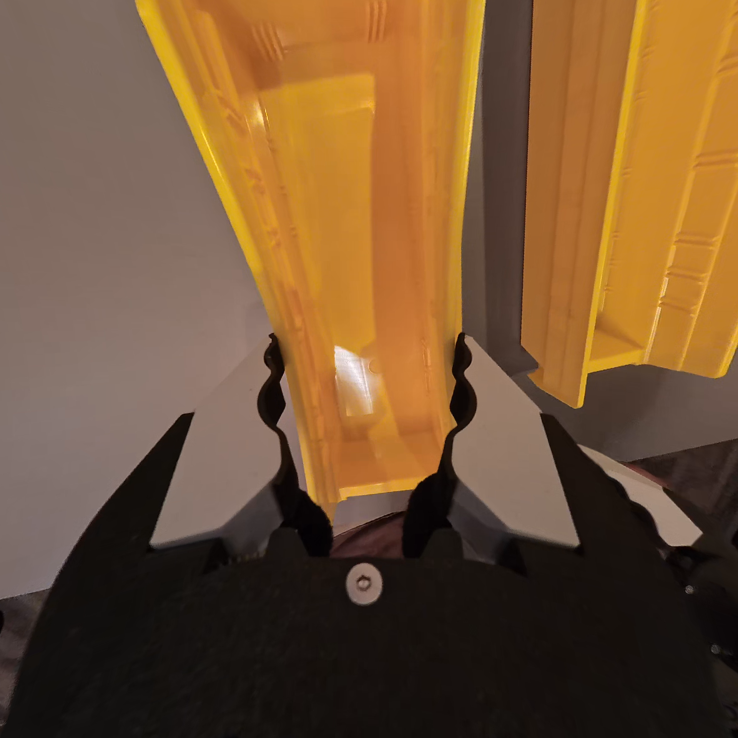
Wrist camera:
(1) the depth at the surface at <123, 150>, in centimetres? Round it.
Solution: Close to 21 cm.
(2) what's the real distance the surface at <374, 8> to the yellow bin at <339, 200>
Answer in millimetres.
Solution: Approximately 81 mm.
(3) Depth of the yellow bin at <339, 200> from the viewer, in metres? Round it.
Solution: I'd estimate 0.19 m.
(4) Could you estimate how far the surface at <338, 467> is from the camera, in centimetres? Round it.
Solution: That's 23 cm.
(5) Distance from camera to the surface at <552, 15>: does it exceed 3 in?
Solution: yes
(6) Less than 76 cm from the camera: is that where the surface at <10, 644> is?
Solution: no
